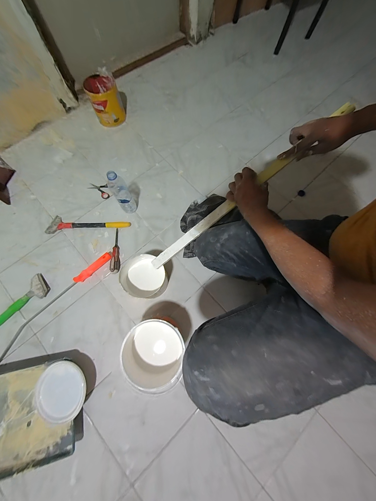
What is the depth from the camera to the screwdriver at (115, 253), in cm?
72.9
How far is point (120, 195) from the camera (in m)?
0.659
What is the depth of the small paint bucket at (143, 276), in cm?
65.1
